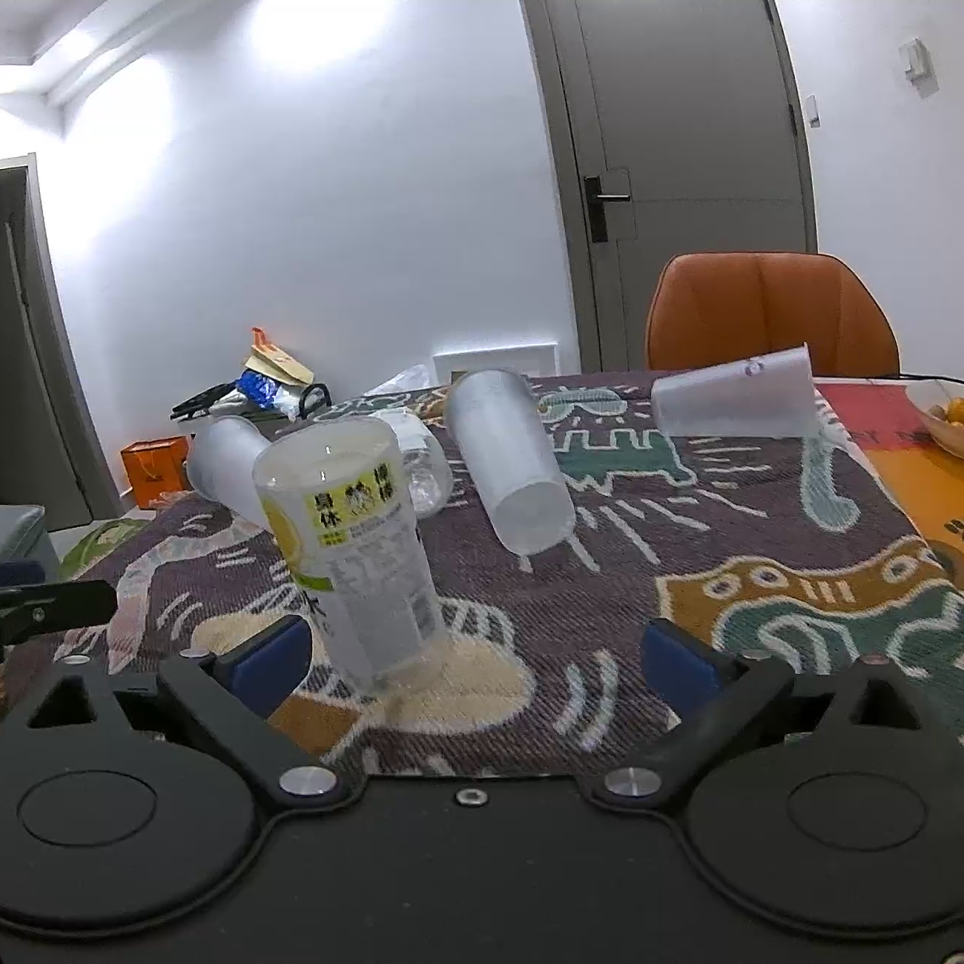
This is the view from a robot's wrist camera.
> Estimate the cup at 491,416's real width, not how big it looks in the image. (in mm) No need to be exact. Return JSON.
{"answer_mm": 59}
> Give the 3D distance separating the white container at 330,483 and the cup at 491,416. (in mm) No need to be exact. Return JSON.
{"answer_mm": 233}
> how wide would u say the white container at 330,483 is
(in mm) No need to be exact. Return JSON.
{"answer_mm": 55}
